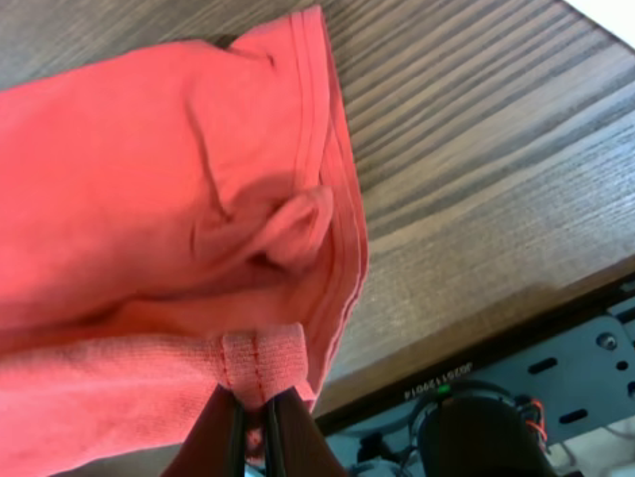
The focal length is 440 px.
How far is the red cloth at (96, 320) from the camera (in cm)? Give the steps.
True size: about 24.6 cm
Opposite edges: (39, 81), (128, 450)
Size in the image = sqrt((128 - 39)^2 + (450 - 81)^2) = 380 px
Distance from the camera = focal length * true size / size in the image = 440 * 24.6 / 380 = 28.5 cm
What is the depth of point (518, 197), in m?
0.25
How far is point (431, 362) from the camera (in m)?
0.29
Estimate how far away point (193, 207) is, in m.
0.27
